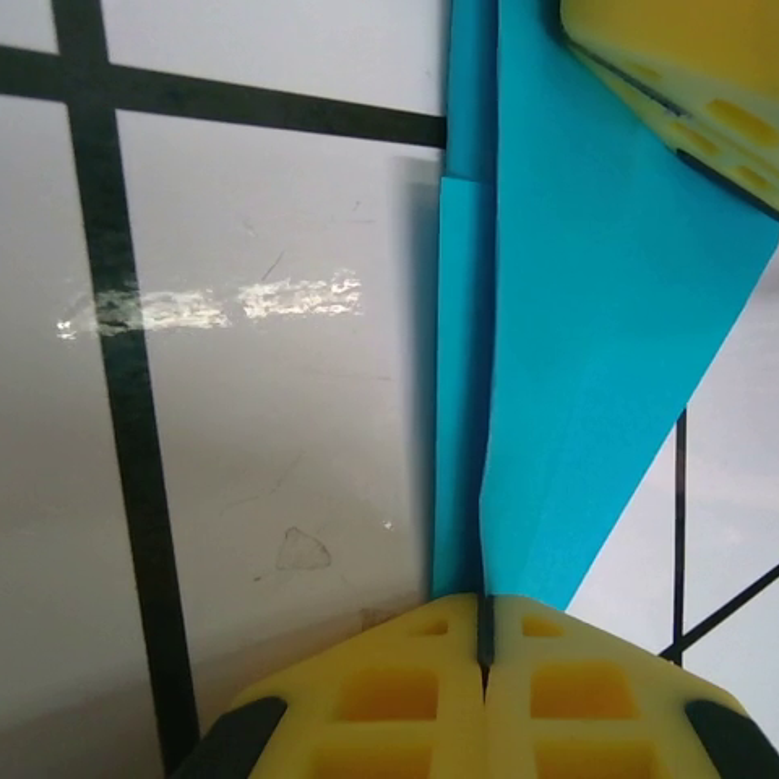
Operator: you're the gripper. is the blue paper at <632, 263> less than 1.3 inches from your fingertips? Reply YES or NO.
Robot: NO
